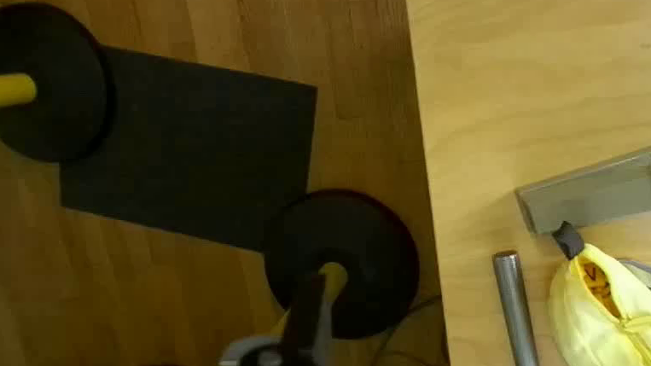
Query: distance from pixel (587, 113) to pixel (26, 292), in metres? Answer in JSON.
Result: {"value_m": 1.60}
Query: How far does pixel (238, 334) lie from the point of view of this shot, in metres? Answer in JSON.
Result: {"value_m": 1.52}
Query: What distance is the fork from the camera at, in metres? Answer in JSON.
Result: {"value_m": null}
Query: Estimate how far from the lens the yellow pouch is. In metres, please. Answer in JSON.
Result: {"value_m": 0.45}
